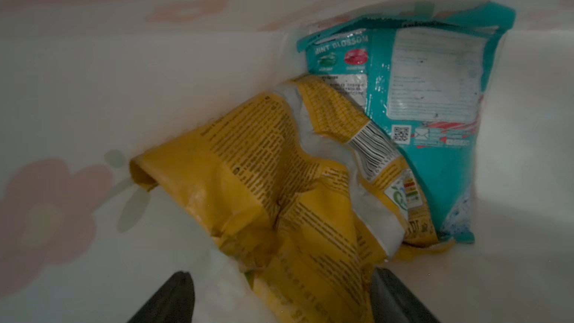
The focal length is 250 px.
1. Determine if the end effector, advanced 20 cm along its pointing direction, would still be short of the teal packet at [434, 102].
no
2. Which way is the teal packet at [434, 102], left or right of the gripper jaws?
right
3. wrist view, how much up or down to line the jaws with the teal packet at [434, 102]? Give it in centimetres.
up: 3.0 cm
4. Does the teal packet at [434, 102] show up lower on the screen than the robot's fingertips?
no
